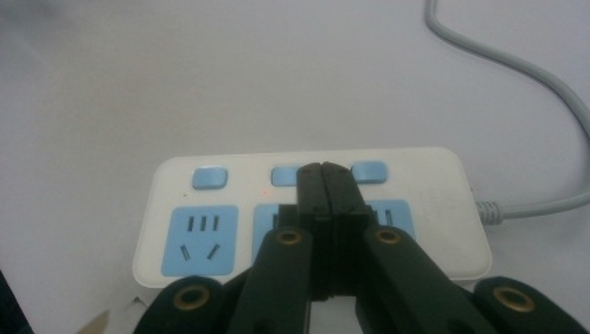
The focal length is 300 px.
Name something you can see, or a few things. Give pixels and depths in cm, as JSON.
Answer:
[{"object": "small red light", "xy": [266, 192], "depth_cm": 15.6}, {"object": "power strip", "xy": [210, 209], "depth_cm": 15.3}]

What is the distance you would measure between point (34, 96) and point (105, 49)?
0.068 m

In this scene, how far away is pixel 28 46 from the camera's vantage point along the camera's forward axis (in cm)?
27.1

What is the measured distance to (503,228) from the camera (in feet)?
0.563

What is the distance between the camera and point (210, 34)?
0.269m

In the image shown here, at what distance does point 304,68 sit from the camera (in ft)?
0.795

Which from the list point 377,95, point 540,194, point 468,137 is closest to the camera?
point 540,194

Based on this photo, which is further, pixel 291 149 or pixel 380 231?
pixel 291 149

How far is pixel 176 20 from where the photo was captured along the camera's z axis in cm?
28.1

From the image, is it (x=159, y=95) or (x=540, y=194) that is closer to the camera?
(x=540, y=194)

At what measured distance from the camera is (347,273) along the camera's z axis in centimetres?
7.9

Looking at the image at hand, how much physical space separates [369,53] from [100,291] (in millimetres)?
247

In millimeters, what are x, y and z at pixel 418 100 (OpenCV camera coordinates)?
(91, -48, 222)

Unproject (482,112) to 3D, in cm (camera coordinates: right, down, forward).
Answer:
(13.4, -3.9, 21.4)

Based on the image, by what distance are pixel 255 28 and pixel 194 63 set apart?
0.210ft

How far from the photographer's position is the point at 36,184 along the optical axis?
19.9 centimetres

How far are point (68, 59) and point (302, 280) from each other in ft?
1.002

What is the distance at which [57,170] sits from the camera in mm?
204
